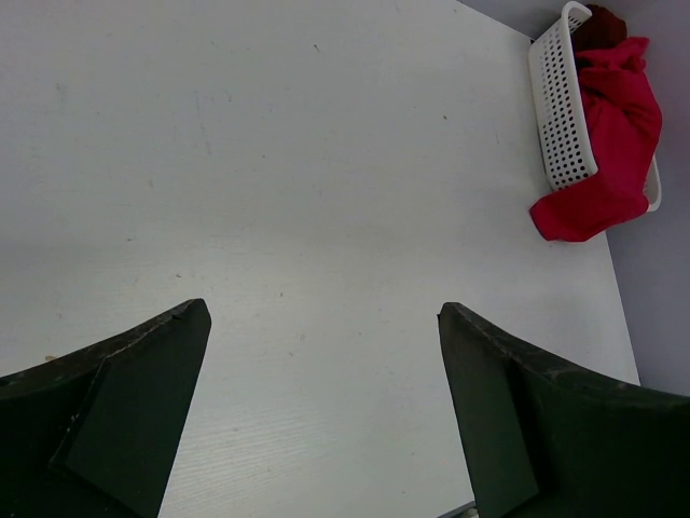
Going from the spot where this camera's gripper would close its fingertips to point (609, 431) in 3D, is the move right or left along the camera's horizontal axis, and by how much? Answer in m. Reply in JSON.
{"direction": "right", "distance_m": 0.042}

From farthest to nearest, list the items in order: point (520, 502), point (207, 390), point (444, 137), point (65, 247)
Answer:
point (444, 137) → point (207, 390) → point (65, 247) → point (520, 502)

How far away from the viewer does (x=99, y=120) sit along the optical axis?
1.129 ft

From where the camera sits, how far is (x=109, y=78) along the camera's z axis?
355 millimetres

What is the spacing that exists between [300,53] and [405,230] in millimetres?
234

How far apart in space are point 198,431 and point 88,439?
0.282m

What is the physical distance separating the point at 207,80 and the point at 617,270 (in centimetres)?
80.1

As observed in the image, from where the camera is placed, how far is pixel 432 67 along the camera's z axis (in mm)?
595

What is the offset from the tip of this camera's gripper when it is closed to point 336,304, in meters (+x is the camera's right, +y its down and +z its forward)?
(0.005, 0.026, 0.281)

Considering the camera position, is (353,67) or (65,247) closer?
(65,247)

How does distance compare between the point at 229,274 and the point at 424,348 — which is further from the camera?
the point at 424,348

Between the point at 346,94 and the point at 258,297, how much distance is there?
0.267 m

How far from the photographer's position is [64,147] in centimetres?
32.6

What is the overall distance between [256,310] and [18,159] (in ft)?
0.704

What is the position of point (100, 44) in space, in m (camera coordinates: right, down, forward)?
(-0.201, -0.186, 0.357)

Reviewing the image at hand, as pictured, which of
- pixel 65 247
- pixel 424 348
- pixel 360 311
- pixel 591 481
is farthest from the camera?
pixel 424 348

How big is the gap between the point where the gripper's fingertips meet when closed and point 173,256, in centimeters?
24.5

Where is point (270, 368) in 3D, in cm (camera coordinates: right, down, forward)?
(-6.0, 9.5, 38.0)

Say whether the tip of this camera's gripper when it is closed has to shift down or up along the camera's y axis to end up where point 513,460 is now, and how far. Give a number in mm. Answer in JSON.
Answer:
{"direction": "down", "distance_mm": 24}

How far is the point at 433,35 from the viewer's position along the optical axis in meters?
0.613

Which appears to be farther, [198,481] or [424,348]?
[424,348]

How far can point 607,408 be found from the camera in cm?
5.7

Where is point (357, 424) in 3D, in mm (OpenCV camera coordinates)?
(20, 159, 415)

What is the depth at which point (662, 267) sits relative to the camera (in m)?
0.749

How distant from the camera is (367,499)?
0.404 metres

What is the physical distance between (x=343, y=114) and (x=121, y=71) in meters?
0.231

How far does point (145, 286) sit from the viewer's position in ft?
1.108
